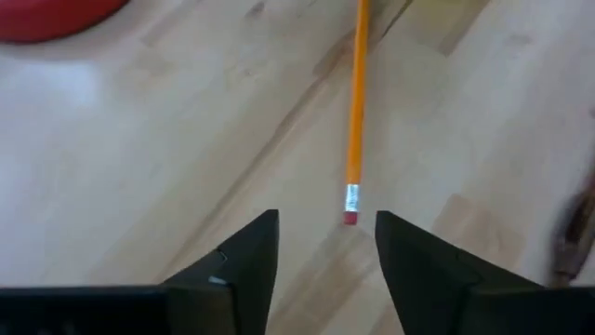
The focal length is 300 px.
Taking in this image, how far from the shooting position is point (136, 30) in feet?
0.667

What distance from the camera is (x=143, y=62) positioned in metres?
0.195

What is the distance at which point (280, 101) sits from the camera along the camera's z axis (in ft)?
0.609

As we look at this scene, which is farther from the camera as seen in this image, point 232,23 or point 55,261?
point 232,23

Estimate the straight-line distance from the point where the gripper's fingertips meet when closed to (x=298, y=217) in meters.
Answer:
0.055

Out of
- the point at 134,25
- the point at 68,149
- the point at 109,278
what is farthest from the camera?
the point at 134,25

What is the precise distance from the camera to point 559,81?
0.190 m

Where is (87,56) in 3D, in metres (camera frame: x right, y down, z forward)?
(-0.140, -0.075, 0.196)

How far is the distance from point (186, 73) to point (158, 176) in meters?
0.070

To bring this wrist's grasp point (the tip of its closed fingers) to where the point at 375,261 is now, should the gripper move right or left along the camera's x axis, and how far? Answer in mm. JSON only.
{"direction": "right", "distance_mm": 29}

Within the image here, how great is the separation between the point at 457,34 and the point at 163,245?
0.743 ft

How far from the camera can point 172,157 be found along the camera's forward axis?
17.4cm

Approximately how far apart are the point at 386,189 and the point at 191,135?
117mm

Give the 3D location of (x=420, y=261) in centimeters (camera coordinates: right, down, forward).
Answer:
(2.9, 2.2, 7.3)

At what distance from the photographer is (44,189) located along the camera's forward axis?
0.167 meters

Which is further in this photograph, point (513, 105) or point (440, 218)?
point (513, 105)

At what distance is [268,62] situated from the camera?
19.5cm

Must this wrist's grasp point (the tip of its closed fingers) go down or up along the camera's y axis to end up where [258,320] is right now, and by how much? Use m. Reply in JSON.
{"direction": "down", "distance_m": 0.020}

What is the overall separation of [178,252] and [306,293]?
2.75 inches

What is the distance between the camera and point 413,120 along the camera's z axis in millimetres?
181

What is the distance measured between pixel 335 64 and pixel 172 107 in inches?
4.17

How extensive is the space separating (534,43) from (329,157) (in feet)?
0.534

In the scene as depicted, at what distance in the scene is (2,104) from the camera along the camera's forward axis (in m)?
0.184

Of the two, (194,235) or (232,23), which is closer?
(194,235)

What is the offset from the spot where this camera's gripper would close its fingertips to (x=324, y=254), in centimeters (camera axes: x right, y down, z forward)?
(0.3, 2.4, 4.7)

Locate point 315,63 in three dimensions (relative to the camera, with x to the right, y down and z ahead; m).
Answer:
(0.010, -0.069, 0.195)

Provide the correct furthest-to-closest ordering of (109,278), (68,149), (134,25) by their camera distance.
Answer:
1. (134,25)
2. (68,149)
3. (109,278)
